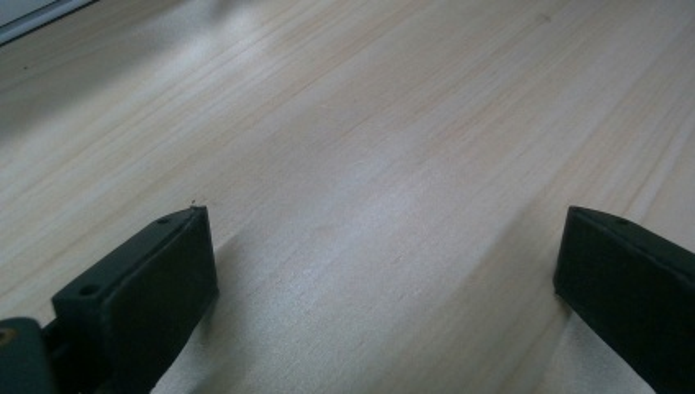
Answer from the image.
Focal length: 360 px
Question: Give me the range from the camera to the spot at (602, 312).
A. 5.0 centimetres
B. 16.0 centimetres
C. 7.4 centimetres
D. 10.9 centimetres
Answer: C.

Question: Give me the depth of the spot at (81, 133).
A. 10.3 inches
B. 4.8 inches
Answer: B.

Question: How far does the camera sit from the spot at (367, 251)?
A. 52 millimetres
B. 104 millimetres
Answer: B.

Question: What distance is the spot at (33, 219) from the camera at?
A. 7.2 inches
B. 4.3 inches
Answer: B.

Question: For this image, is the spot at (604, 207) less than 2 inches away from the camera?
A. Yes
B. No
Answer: B.

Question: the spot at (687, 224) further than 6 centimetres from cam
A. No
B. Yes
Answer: B.

